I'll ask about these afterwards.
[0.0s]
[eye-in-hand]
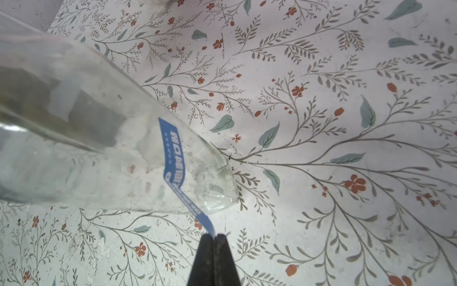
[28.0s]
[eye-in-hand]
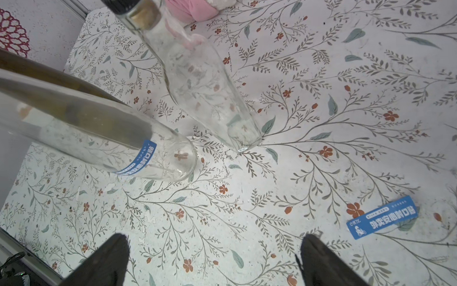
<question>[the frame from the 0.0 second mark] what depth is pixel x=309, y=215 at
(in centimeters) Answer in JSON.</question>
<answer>{"result_cm": 20.1}</answer>
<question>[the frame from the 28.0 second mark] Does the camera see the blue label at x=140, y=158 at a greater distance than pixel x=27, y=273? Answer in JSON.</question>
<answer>{"result": false}</answer>
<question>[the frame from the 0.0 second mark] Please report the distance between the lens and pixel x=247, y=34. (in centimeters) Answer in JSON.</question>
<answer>{"result_cm": 28.6}</answer>
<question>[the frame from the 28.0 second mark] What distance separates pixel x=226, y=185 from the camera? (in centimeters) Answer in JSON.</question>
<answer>{"result_cm": 33.5}</answer>
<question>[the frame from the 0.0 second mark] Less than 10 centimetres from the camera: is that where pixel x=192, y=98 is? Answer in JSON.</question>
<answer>{"result": false}</answer>
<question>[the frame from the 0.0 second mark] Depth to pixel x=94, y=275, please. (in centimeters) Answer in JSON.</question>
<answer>{"result_cm": 26.6}</answer>
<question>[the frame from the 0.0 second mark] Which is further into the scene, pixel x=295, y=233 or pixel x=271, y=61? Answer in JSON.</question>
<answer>{"result": "pixel x=271, y=61"}</answer>
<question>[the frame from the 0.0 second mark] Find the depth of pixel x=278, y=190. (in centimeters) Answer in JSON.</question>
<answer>{"result_cm": 21.7}</answer>
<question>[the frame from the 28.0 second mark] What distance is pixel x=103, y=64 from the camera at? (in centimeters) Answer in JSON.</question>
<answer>{"result_cm": 55.9}</answer>
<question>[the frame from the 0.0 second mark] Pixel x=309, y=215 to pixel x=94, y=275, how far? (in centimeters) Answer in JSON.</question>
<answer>{"result_cm": 28.8}</answer>
